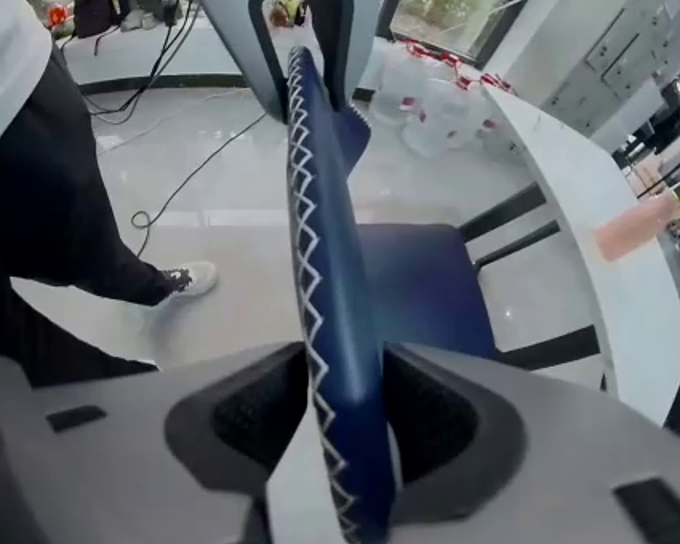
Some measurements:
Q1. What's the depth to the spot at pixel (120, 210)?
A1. About 78.8 centimetres.

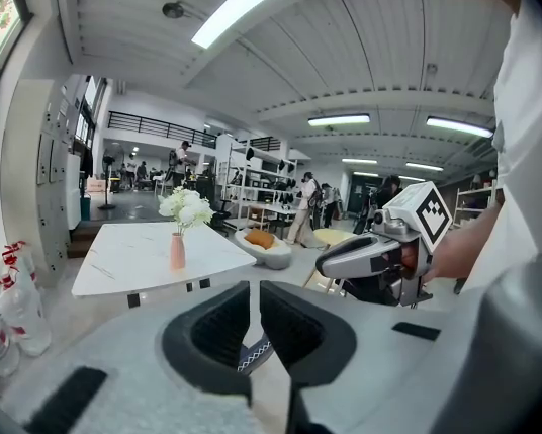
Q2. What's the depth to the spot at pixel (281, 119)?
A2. About 339.3 centimetres.

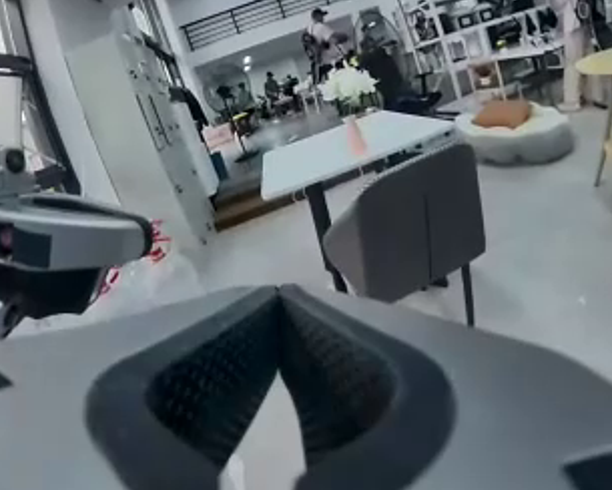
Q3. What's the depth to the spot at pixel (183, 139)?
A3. About 257.1 centimetres.

